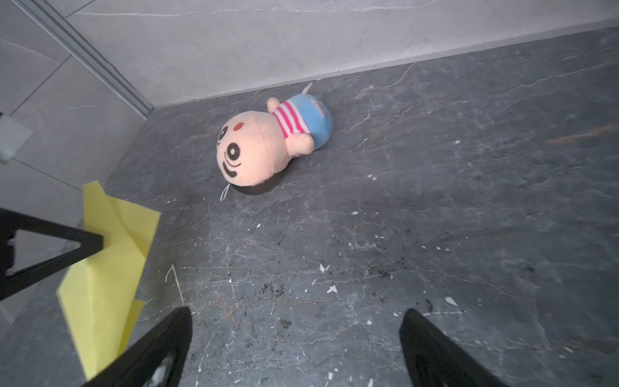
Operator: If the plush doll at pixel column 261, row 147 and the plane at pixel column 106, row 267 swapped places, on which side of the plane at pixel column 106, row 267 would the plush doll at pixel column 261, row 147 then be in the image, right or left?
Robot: left
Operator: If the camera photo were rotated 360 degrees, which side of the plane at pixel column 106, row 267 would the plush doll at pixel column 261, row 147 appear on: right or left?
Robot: right
